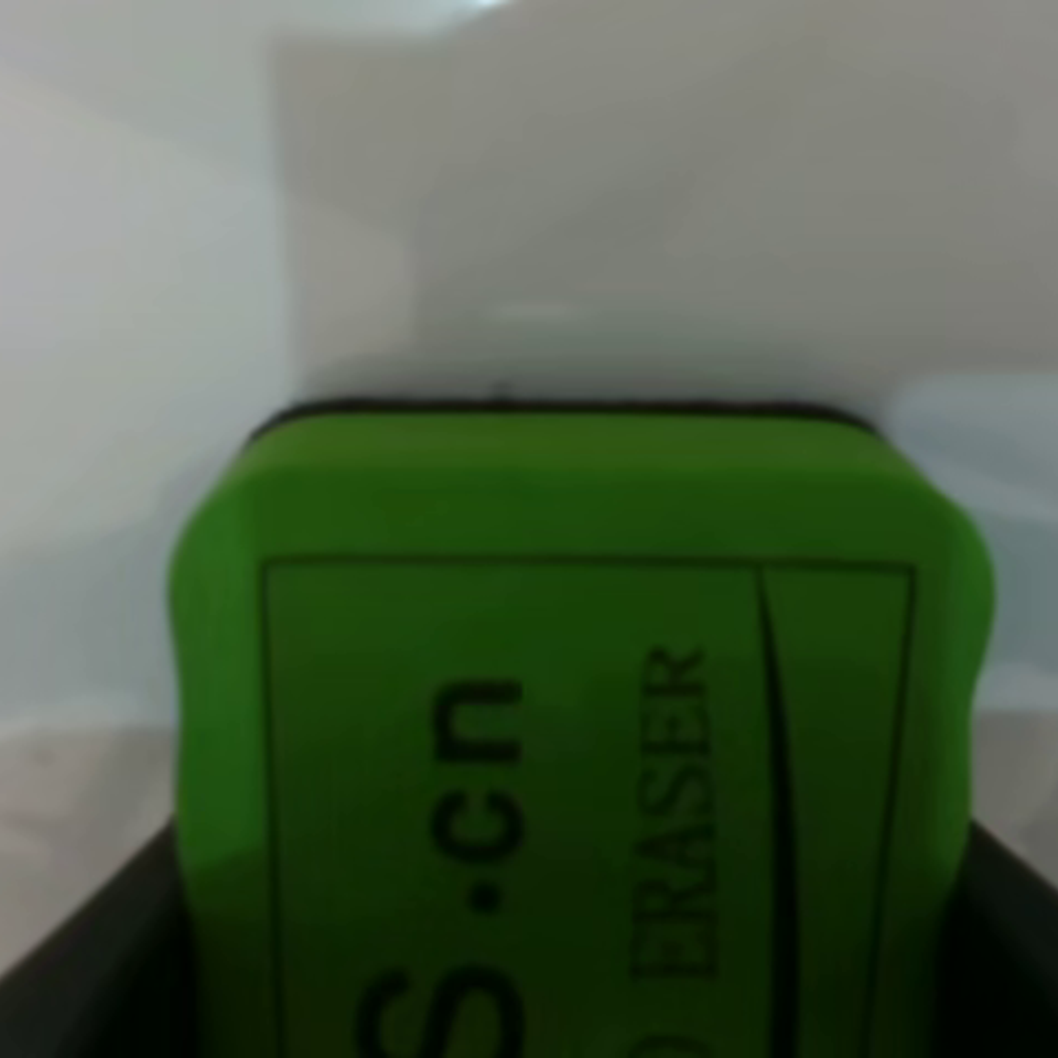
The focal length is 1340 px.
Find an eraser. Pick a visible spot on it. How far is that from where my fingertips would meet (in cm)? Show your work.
Where the fingertips would meet: at (555, 865), depth ≈ 12.0 cm
Eraser: at (578, 730), depth ≈ 9.5 cm
Forward = object depth - fingertip depth = 9.5 - 12.0 = -2.5 cm
Right of the fingertips ≈ 0.1 cm
Down from the fingertips ≈ -1.6 cm
Straight-line distance = sqrt(forward^2 + right^2 + down^2) = sqrt((-2.5)^2 + 0.1^2 + (-1.6)^2) = 3.0 cm
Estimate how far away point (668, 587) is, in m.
0.093
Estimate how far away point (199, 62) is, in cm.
9.4
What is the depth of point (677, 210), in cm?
9.9
